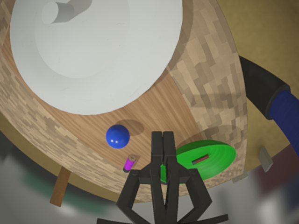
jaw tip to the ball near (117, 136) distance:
7.7 cm
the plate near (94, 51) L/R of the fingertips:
left
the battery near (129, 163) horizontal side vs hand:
left
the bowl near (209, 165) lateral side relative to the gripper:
right
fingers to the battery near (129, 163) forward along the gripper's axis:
4.1 cm
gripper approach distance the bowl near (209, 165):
4.6 cm
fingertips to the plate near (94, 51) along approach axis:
6.1 cm
